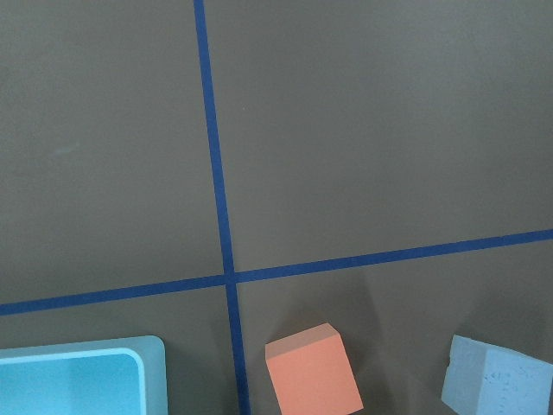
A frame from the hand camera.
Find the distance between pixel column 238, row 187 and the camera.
approximately 40 centimetres
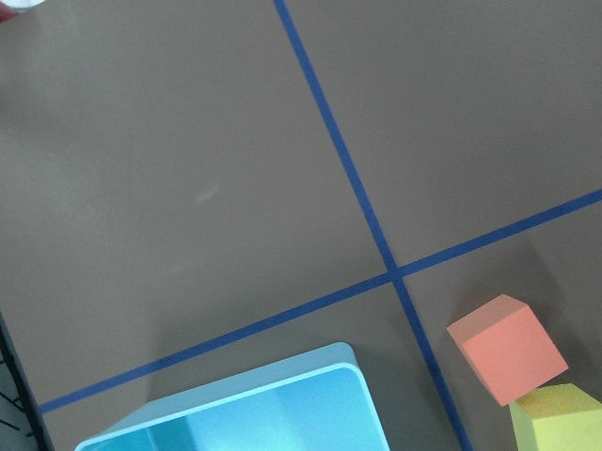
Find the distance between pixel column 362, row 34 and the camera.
approximately 43 centimetres
